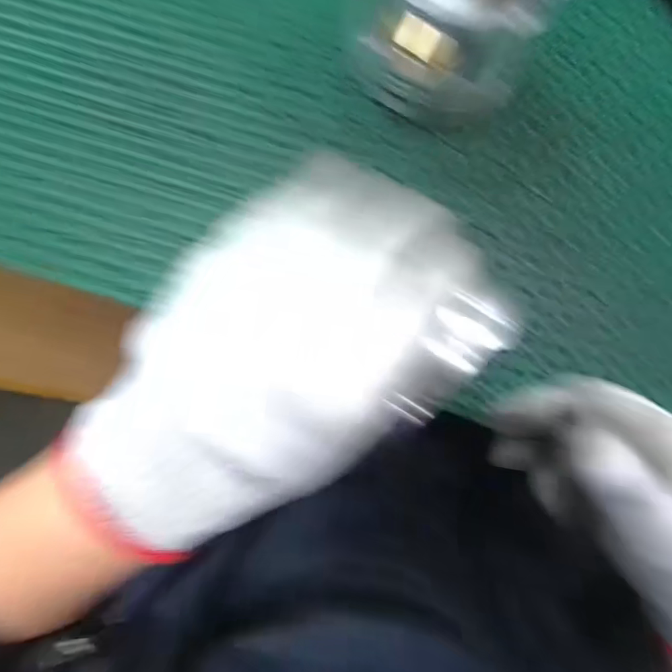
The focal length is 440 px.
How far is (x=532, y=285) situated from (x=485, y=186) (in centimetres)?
7.2

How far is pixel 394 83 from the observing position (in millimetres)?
276

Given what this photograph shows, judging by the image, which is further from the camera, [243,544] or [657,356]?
[243,544]

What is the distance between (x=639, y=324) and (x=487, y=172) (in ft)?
0.456

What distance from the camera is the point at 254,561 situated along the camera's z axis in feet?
1.018

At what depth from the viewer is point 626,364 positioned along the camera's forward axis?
280 mm

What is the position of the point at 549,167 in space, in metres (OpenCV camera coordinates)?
(0.145, -0.115, 0.288)

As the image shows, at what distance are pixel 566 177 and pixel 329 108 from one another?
0.169 m

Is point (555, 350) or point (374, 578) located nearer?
point (555, 350)

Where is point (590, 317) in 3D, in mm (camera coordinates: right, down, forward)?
(164, -13, 282)

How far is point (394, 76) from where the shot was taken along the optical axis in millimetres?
273

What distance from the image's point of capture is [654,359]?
278 millimetres

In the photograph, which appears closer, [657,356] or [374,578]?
[657,356]

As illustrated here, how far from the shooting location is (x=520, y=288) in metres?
0.279

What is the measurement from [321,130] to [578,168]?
178 mm

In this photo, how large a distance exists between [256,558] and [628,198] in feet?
1.150

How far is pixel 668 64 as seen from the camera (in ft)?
0.976

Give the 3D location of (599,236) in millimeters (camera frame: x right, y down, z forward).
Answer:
(175, -67, 285)

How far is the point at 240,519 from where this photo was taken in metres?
0.169

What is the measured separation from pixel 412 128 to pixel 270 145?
0.099 meters

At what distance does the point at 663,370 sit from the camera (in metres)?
0.278
